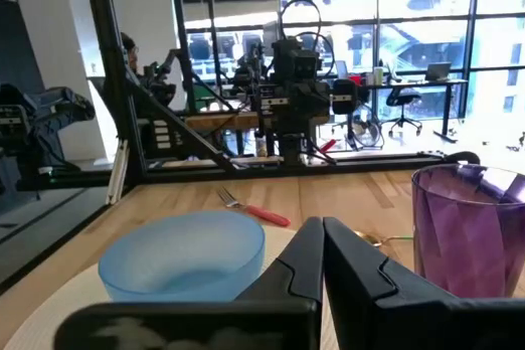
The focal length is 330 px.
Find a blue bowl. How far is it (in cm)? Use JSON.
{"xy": [188, 259], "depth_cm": 41.8}
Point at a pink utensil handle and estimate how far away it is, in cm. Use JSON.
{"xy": [284, 220], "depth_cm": 54.1}
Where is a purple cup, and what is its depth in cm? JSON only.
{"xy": [485, 250], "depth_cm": 20.2}
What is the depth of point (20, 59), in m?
3.16
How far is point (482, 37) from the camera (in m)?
4.46
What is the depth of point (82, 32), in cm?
341.3
